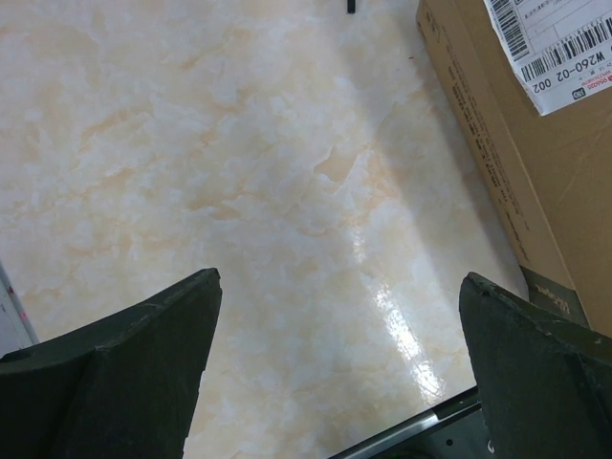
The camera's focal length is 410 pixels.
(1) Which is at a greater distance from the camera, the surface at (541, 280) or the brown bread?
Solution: Not visible
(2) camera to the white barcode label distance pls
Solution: 0.205 meters
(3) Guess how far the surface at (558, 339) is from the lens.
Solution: 0.082 meters
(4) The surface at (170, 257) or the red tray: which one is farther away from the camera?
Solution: Not found
